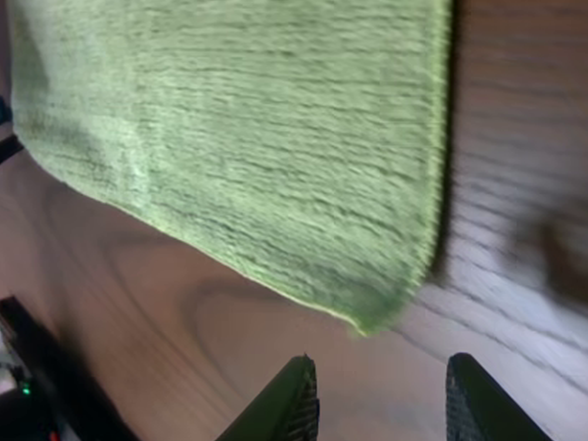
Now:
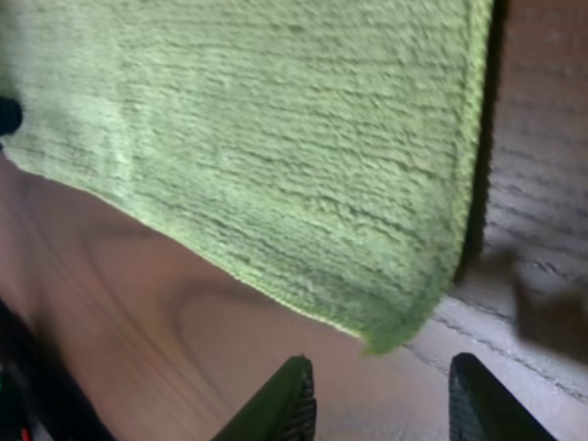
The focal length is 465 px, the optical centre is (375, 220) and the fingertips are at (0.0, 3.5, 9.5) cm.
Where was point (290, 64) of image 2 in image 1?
[284, 85]
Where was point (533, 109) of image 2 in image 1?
[486, 118]
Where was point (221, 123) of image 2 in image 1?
[226, 138]
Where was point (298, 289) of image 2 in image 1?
[298, 282]
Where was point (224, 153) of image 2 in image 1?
[230, 164]
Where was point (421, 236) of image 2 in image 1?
[400, 230]
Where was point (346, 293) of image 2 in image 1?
[339, 284]
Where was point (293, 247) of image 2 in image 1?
[293, 246]
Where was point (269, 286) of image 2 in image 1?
[272, 281]
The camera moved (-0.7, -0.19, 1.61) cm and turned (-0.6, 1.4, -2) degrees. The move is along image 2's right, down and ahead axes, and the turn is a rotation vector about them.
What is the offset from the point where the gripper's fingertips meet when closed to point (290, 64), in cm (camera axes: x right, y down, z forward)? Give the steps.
Match in image 1: (284, 85)
Lens distortion: small
Corrected for the turn = (284, 85) rotated by (0.6, -1.4, 2) degrees = (277, 76)
Disparity in x = 277 - 290 = -13 px
Pixels from centre = 277 - 375 = -98 px
Depth = (focal length × move right - pixels from centre × move ahead) / disparity = (465 × (-0.7) - (-98) × 1.61) / (-13) = (-325.5 - (-157.78)) / (-13) = -167.72 / (-13) = 12.9 cm
Right of the camera = (x - centre x) × depth / focal length = (290 - 375) × 12.9 / 465 = -2.4 cm
Down from the camera = (y - centre y) × depth / focal length = (64 - 220) × 12.9 / 465 = -4.3 cm
Offset = (right, down, depth) - fingertips = (-2.4, -4.3, 12.9) - (0.0, 3.5, 9.5) = (-2.4, -7.8, 3.4) cm
Between the fingers? no
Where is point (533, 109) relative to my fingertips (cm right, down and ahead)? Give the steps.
Match in image 1: (486, 118)
Lens distortion: small
Corrected for the turn = (486, 118) rotated by (0.6, -1.4, 2) degrees = (478, 117)
Disparity in x = 478 - 533 = -55 px
Pixels from centre = 478 - 375 = 103 px
Depth = (focal length × move right - pixels from centre × move ahead) / disparity = (465 × (-0.7) - 103 × 1.61) / (-55) = (-325.5 - 165.83) / (-55) = -491.33 / (-55) = 8.9 cm
Right of the camera = (x - centre x) × depth / focal length = (533 - 375) × 8.9 / 465 = 3.0 cm
Down from the camera = (y - centre y) × depth / focal length = (109 - 220) × 8.9 / 465 = -2.1 cm
Offset = (right, down, depth) - fingertips = (3.0, -2.1, 8.9) - (0.0, 3.5, 9.5) = (3.0, -5.6, -0.6) cm
Between the fingers? no
